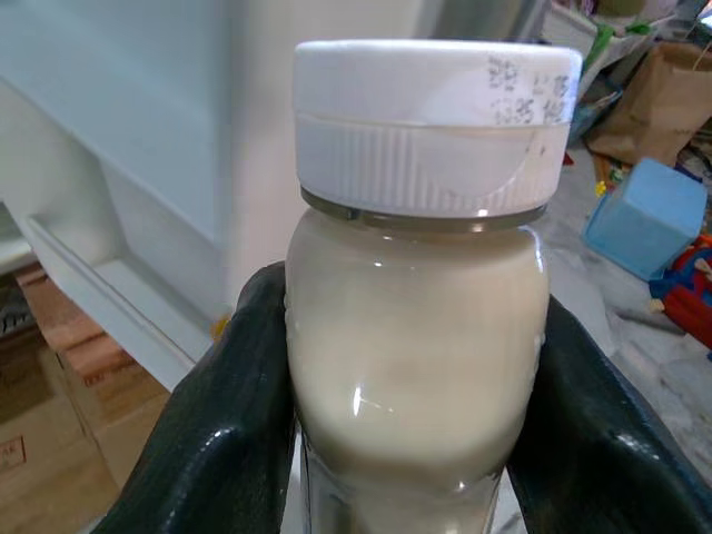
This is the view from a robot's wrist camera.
Input: Guess how far the surface at (340, 513) is from the lens. In centimeters, please.
Output: Roughly 7.0 centimeters
Input: what depth is the surface at (624, 326) at
In centimeters, please.
Output: Roughly 109.9 centimeters
Input: Estimate the real-world distance between the surface at (340, 513) and the surface at (470, 423). In centimeters, please.
Output: Roughly 2.6 centimeters
Input: Say how far the surface at (624, 326) is from the surface at (571, 375). In centimeters, please.
Output: Roughly 122.3 centimeters
Input: How far does the surface at (285, 300) lie from the point of view of this shot? In centimeters, please.
Output: Roughly 7.1 centimeters
Input: How far does the surface at (285, 300) sit from the surface at (485, 378)? In centimeters, please.
Output: Roughly 3.2 centimeters
Input: For this image, determine the depth of the surface at (571, 375). In centimeters, please.
Output: Roughly 6.1 centimeters
